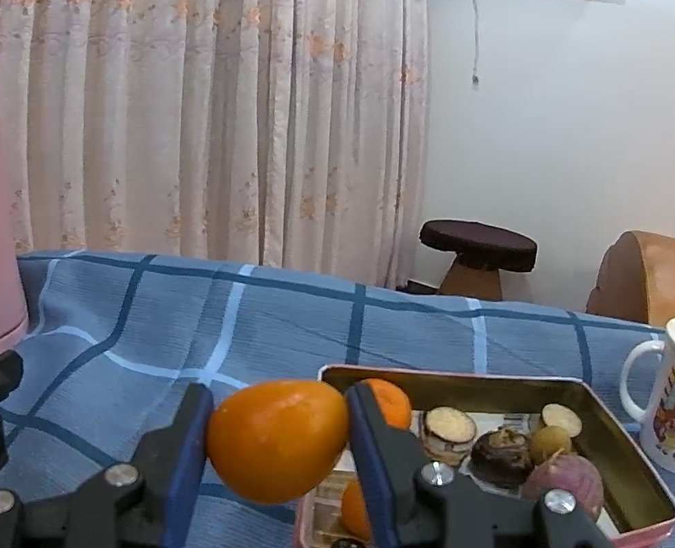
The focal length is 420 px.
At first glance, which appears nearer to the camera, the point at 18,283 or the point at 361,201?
the point at 18,283

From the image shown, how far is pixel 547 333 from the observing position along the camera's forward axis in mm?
337

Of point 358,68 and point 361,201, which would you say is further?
point 361,201

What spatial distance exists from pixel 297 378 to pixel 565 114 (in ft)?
7.904

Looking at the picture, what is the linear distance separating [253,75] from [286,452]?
140.7cm

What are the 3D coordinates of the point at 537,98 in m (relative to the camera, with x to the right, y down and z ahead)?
(1.198, -1.012, 2.106)

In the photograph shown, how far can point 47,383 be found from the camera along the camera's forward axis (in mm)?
252

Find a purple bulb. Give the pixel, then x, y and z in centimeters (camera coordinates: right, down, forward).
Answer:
(567, 479), at (11.9, 9.9, 16.9)

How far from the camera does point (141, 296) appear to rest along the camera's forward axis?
358 millimetres

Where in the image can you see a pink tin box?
(632, 527)

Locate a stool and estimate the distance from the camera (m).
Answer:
(477,250), 1.936 m

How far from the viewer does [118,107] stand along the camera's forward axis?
3.264 feet

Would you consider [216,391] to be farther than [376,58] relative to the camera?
No

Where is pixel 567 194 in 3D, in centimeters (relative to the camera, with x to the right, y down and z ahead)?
(134.6, -46.4, 215.1)

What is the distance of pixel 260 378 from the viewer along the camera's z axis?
31.2cm

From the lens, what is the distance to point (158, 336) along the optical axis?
0.336 m

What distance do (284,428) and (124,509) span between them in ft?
0.147

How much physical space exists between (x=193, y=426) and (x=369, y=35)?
7.134ft

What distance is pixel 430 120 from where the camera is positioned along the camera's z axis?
2507 millimetres

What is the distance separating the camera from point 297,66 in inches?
58.51
